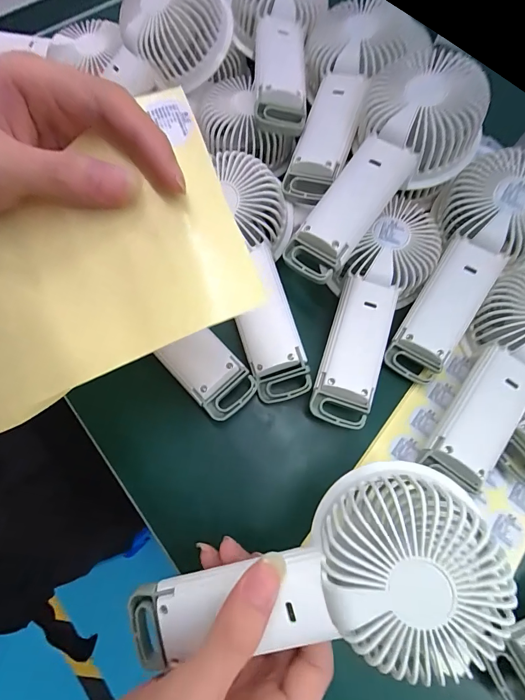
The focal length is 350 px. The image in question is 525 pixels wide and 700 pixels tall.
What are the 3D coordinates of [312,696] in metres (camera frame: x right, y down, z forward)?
(0.023, 0.159, 0.159)

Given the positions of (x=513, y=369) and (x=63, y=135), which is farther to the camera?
(x=513, y=369)

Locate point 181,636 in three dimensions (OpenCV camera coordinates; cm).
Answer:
(-3.9, 13.7, 16.6)

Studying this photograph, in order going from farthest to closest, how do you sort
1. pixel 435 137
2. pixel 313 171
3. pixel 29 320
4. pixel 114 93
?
pixel 313 171
pixel 435 137
pixel 29 320
pixel 114 93

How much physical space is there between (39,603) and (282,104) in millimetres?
487

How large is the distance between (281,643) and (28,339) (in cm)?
18.8

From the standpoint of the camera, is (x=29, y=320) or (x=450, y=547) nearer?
(x=450, y=547)

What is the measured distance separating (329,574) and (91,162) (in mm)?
212

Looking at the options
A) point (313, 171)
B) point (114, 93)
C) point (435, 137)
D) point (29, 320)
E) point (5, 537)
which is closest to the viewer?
point (114, 93)

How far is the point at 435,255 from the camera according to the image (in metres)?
0.253

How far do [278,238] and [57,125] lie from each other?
0.149m

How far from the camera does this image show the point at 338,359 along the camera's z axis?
237 mm

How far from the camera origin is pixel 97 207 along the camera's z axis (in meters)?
0.160

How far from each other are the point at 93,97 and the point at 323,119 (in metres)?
0.240

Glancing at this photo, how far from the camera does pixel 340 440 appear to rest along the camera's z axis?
26.1 centimetres

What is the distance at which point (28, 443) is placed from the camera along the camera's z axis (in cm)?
31.0

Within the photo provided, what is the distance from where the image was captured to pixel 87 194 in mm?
155

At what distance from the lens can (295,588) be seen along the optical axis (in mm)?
162

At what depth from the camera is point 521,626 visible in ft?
0.678

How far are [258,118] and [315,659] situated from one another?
13.34 inches

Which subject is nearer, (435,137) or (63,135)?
(63,135)

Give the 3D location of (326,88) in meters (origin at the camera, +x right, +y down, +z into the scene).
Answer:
(0.048, -0.198, 0.264)

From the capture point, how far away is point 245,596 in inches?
6.15
